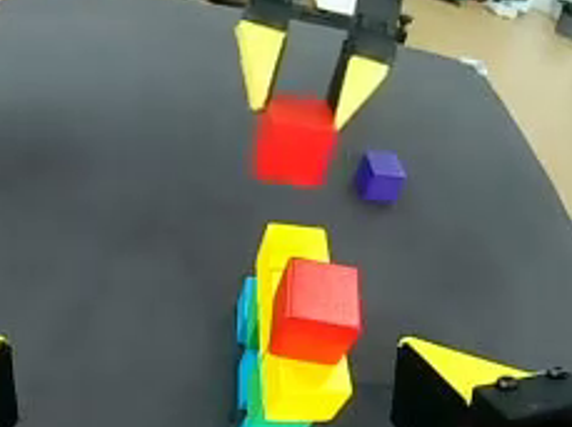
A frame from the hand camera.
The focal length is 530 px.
When you look at this picture and think about how far things are from the camera, which would you say is nearer, the red cube at (x=315, y=328) or the small purple cube at (x=383, y=178)?
the red cube
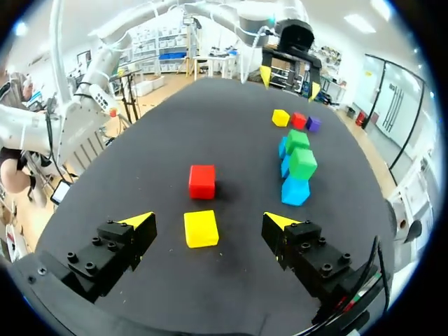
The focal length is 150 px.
When you look at this picture and think about how far things are from the camera, which would you say is nearer, the yellow cube at (x=201, y=230) or the green cube at (x=302, y=161)?
the yellow cube
